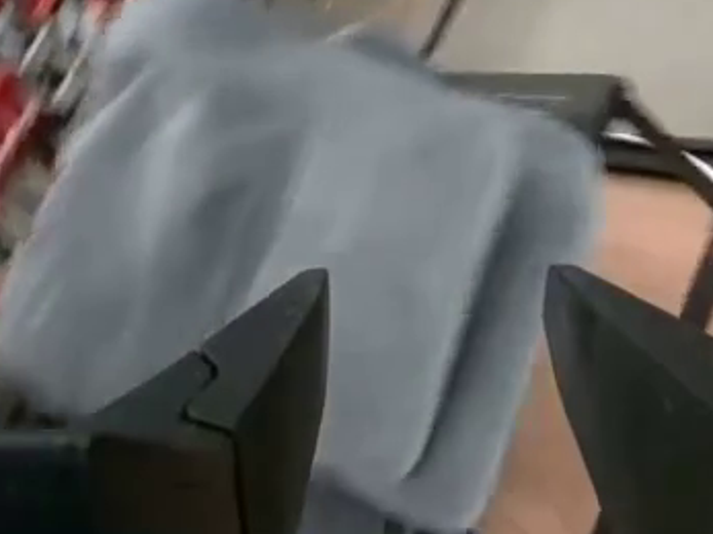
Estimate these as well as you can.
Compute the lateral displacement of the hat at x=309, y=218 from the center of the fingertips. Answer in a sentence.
The sideways correction needed to align the end effector with the hat at x=309, y=218 is 1.3 inches left.
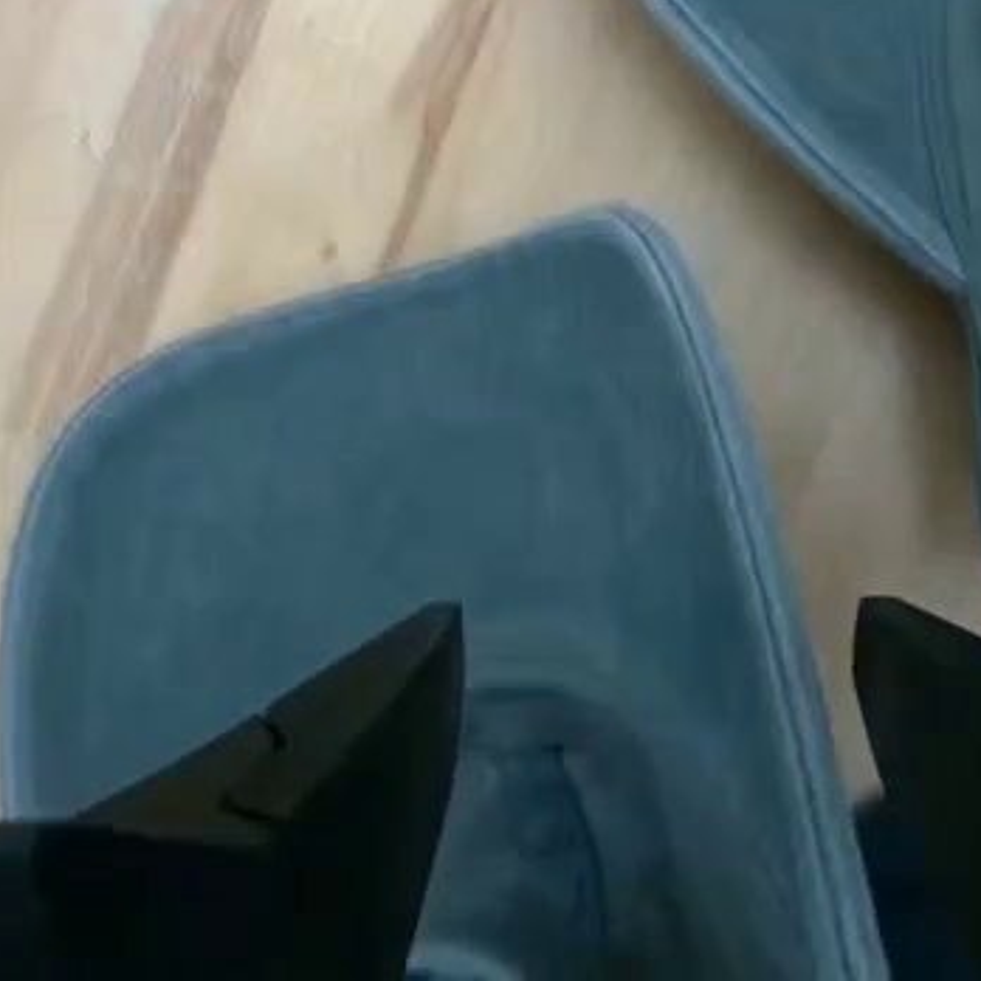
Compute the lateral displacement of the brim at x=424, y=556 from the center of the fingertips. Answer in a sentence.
The sideways correction needed to align the end effector with the brim at x=424, y=556 is 1.5 inches left.
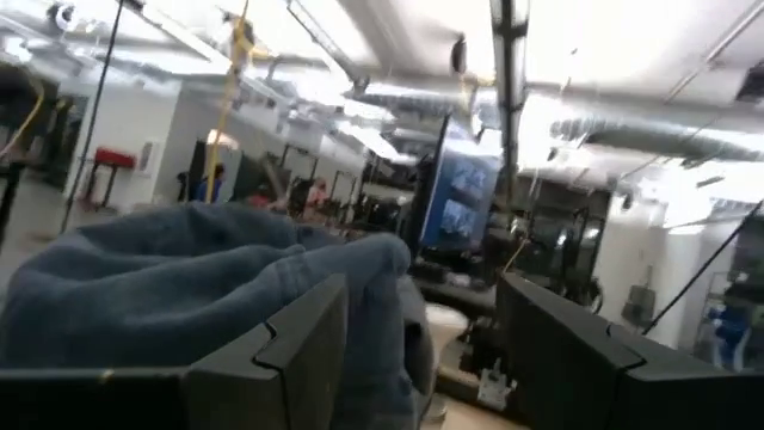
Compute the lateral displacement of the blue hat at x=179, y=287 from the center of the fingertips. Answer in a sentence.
The sideways correction needed to align the end effector with the blue hat at x=179, y=287 is 3.4 inches left.
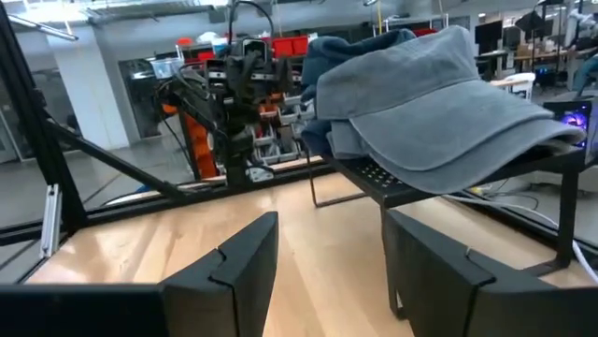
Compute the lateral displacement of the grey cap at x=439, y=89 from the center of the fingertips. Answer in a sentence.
The sideways correction needed to align the end effector with the grey cap at x=439, y=89 is 4.8 inches right.
